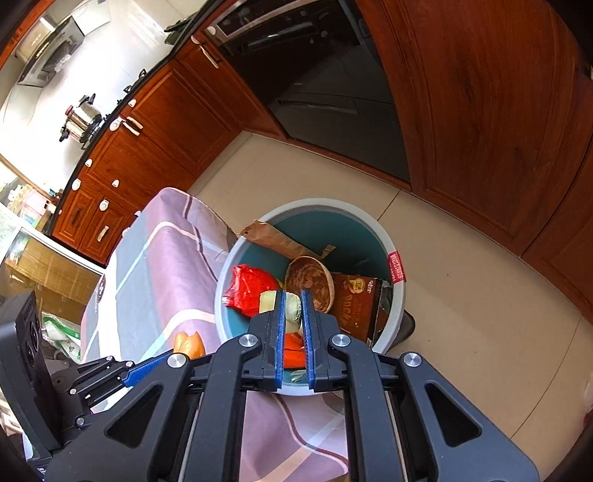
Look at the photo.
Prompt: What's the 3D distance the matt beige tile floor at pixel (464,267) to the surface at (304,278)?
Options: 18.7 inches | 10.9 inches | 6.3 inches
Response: 18.7 inches

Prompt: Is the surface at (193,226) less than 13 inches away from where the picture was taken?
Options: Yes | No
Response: No

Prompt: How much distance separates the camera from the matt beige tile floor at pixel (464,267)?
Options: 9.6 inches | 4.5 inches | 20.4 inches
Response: 20.4 inches

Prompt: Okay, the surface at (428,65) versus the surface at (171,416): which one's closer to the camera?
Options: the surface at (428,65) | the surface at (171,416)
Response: the surface at (171,416)

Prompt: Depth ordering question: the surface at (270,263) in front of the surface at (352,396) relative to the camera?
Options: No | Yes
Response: No

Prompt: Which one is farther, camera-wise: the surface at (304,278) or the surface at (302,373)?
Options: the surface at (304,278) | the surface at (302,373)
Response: the surface at (304,278)

